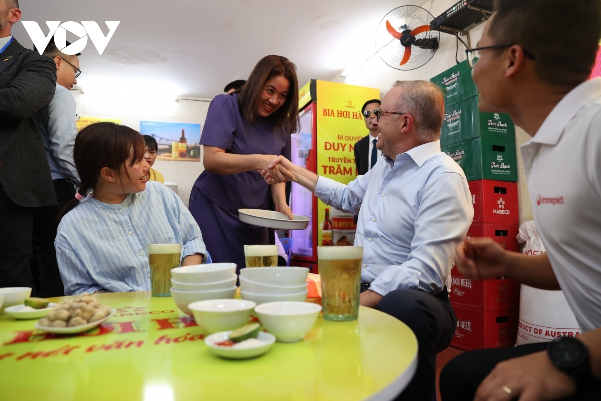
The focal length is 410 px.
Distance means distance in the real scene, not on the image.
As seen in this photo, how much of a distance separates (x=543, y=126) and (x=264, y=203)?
169 centimetres

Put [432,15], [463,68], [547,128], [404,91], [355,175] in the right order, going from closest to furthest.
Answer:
[547,128], [404,91], [463,68], [432,15], [355,175]

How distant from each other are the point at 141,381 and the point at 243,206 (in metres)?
1.72

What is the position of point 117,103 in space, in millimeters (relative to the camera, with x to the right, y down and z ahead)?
(-3442, -1822, 7625)

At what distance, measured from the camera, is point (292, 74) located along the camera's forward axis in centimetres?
217

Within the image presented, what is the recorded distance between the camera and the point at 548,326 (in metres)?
2.63

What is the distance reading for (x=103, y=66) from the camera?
627 centimetres

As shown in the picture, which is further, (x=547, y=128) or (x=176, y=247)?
(x=176, y=247)

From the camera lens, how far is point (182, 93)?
7.80 m

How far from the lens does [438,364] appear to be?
2688 millimetres

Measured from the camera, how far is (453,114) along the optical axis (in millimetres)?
3475

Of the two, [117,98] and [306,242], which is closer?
[306,242]

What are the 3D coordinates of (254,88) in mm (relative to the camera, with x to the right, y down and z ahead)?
(-238, -581, 2104)

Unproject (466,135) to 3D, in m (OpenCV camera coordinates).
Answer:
(1.37, -0.54, 3.34)

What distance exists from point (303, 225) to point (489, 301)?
6.25ft

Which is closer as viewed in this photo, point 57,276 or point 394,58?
point 57,276

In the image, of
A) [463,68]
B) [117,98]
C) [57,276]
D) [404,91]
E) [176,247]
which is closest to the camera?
[176,247]

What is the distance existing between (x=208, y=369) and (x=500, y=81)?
923mm

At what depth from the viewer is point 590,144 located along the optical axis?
2.44ft

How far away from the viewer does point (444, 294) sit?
1.50 meters

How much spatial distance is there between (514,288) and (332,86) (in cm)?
324

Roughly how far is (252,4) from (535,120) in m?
4.23

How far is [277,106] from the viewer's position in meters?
2.21
